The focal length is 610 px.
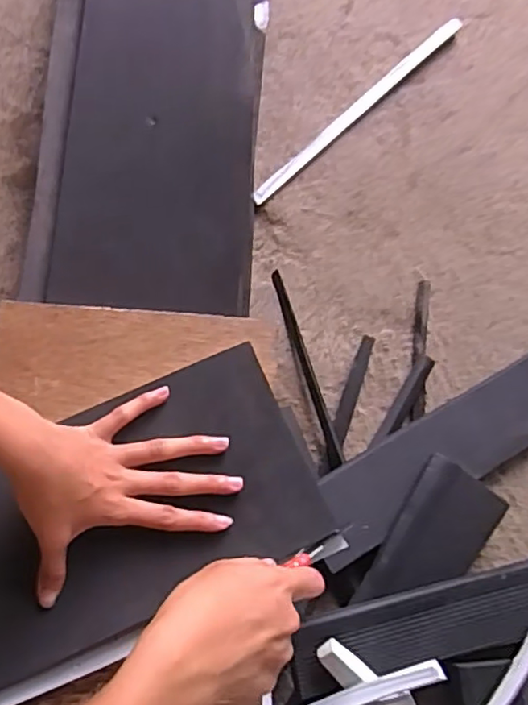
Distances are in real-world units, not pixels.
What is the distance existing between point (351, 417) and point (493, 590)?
6.58 inches

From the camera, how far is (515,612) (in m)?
0.506

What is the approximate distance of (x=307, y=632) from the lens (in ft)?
1.469

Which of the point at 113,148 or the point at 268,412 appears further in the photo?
the point at 113,148

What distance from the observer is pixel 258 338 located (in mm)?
497

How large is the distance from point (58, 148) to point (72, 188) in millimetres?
44

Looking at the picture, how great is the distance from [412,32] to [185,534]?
1.853ft

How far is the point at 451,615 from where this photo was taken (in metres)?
0.490

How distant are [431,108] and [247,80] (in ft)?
0.659

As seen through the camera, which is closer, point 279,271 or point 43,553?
point 43,553

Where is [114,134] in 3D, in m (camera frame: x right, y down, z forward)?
(-0.137, -0.189, 0.531)

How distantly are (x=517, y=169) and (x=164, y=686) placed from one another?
0.583 m

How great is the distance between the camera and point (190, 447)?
430 mm

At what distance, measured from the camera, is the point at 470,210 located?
0.648 meters

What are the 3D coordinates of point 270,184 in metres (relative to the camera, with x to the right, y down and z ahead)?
(-0.004, -0.156, 0.608)

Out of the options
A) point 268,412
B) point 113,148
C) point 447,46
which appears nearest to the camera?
point 268,412

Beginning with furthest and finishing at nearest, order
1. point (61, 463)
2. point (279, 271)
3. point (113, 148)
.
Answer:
1. point (279, 271)
2. point (113, 148)
3. point (61, 463)

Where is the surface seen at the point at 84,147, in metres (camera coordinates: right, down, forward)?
(-0.163, -0.177, 0.523)

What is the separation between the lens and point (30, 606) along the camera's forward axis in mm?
377

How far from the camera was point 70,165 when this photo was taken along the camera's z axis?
0.518m

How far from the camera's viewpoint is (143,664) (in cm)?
27.8

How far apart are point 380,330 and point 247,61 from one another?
27.0 centimetres

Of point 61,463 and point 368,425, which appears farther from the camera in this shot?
point 368,425
